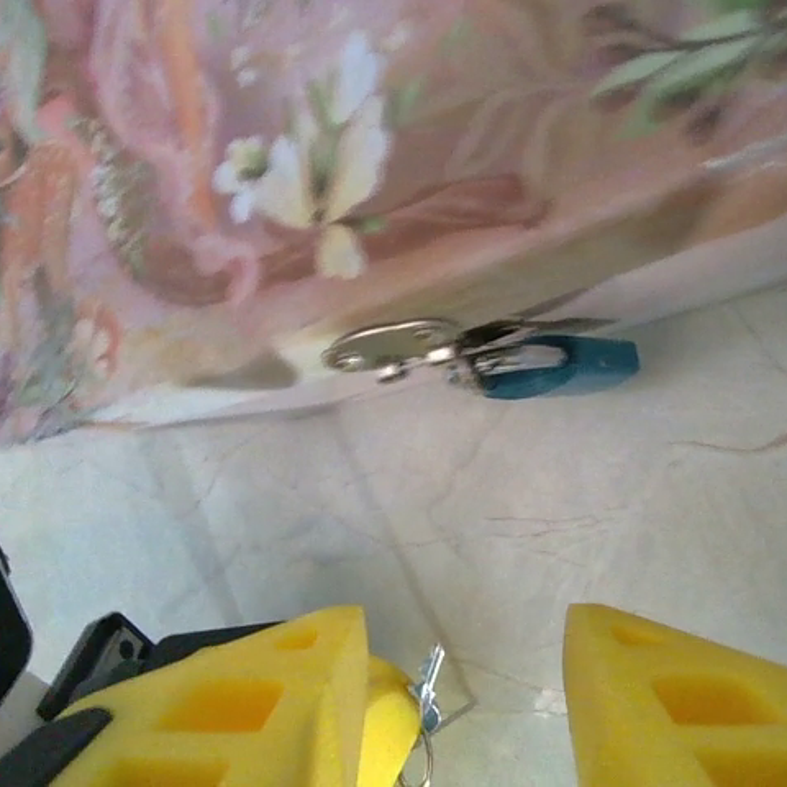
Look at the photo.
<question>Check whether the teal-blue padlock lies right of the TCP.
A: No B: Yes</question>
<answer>B</answer>
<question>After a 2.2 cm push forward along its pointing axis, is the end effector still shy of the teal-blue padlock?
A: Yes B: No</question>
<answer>A</answer>
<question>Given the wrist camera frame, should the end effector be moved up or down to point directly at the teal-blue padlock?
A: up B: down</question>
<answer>A</answer>
